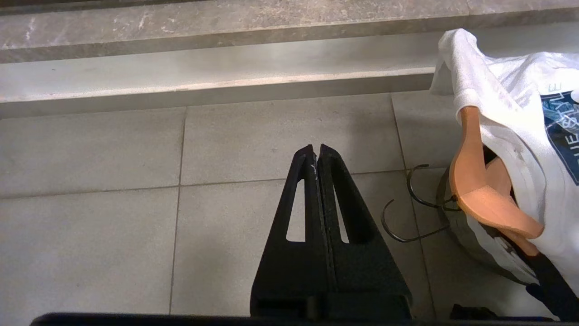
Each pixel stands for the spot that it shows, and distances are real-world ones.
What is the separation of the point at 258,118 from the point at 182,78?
216 millimetres

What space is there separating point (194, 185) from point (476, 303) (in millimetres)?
714

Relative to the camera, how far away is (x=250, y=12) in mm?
597

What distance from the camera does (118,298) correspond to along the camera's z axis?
0.672m

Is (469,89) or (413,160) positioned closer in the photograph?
(469,89)

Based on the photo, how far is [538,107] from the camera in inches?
15.77

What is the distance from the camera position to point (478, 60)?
0.415m

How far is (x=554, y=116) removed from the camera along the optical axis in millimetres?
405

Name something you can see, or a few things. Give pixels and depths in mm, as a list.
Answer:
- T-shirt [511,112]: 389 mm

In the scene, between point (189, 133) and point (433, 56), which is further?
point (189, 133)

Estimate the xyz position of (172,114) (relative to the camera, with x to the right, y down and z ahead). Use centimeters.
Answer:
(-32.4, -14.2, 83.0)

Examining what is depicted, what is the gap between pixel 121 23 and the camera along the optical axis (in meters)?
0.600

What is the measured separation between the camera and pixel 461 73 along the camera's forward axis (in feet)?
1.319

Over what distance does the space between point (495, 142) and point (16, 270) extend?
3.335 ft

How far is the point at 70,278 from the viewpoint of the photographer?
2.273 feet

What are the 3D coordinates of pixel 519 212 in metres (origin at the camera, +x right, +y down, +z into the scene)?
(0.267, 0.055, 0.336)

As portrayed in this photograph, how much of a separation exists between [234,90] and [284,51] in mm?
180

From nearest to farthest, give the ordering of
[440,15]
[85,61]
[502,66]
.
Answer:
1. [502,66]
2. [440,15]
3. [85,61]
